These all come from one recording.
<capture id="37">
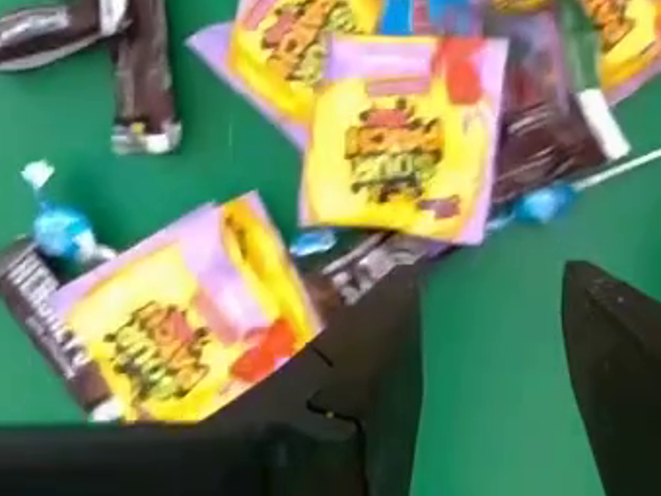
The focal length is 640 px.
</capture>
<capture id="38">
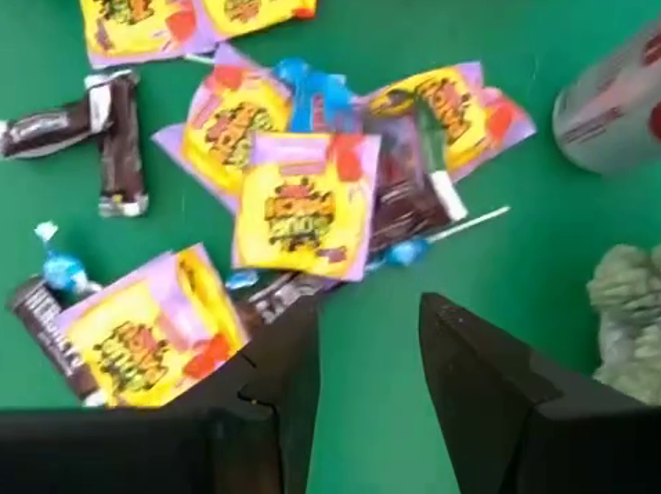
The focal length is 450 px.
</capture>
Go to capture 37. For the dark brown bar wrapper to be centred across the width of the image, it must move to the right.
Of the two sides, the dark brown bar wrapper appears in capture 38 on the left.
